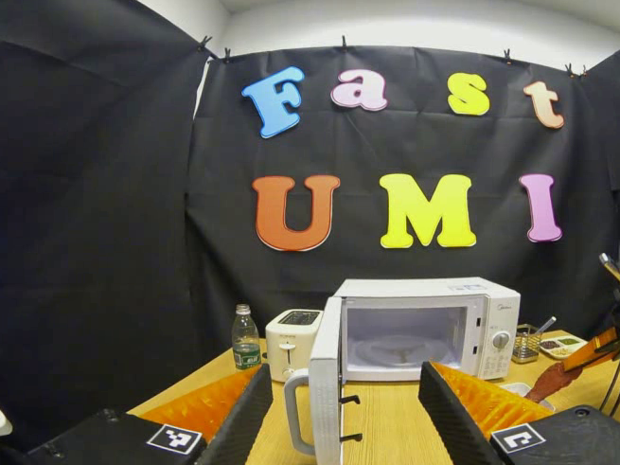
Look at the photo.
Where in the image can you see the plastic bottle?
Answer:
column 245, row 337
distance camera the white microwave oven at column 427, row 327
No need to be exact. Write numbers in words.
Answer:
Sixty-seven centimetres
How far back from the lens is the spot at column 317, row 69? No need to be exact. Write numbers in words.
Answer:
One hundred ten centimetres
Tell me the distance from the viewpoint to the white toaster. No need to be exact. Write numbers in words.
Answer:
Sixty centimetres
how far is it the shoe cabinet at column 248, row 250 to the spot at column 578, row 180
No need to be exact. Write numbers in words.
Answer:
Can't see any shoe cabinet
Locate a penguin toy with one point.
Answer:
Not found
